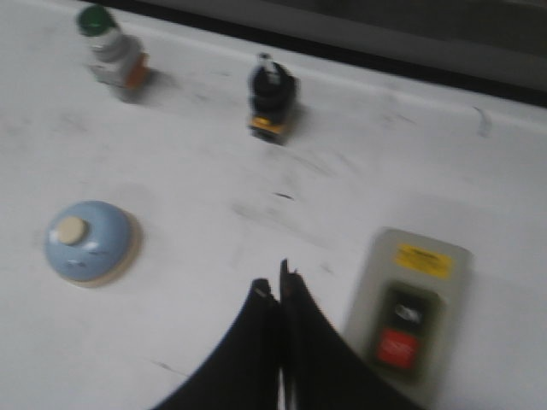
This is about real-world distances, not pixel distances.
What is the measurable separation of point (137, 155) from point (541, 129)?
32.3 cm

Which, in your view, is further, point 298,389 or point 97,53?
point 97,53

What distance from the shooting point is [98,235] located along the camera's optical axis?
0.288 m

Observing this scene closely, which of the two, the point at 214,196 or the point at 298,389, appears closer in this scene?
the point at 298,389

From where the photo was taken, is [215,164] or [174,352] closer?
[174,352]

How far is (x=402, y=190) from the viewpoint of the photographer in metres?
0.320

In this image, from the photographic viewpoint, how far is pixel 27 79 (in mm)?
392

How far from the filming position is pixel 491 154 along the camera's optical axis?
0.326 metres

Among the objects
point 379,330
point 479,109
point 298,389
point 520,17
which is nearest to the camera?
point 298,389

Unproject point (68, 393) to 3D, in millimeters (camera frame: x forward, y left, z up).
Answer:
(284, 135, -133)

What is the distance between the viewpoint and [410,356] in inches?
8.97

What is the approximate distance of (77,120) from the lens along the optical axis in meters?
0.370

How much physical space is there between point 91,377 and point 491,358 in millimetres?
264

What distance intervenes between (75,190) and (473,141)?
319 millimetres

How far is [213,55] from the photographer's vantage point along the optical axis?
38.4 cm

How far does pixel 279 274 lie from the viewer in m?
0.303

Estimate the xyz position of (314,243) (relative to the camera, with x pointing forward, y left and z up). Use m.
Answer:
(0.310, -0.033, -0.036)

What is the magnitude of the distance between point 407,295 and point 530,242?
0.123 m

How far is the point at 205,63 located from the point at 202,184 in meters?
0.120

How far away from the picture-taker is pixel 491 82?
0.345m

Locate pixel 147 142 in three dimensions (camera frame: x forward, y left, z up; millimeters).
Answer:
(355, 104, 45)

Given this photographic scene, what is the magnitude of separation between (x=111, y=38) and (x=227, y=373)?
0.303 m

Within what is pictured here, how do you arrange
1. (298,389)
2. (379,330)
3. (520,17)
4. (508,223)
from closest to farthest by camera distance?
(298,389) < (379,330) < (520,17) < (508,223)
